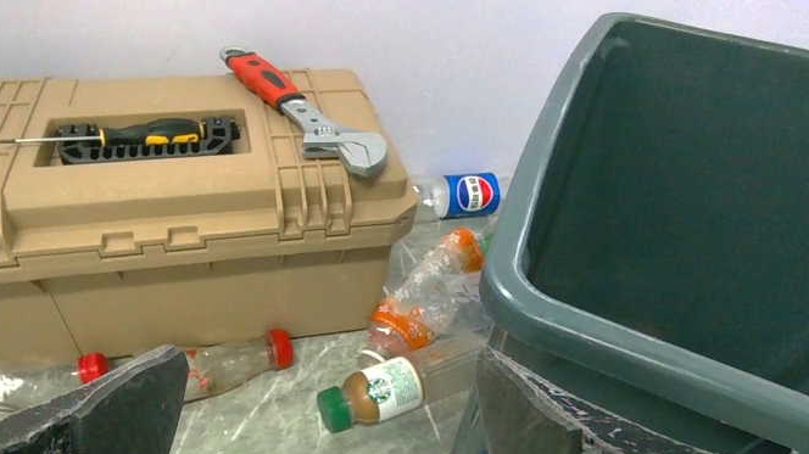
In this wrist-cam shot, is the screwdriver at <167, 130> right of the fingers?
No
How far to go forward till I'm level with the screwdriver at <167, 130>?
307 mm
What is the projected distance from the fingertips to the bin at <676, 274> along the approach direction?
213 mm
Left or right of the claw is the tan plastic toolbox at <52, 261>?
Left
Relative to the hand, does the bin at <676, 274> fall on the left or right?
Right
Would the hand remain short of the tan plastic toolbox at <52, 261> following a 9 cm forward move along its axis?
Yes
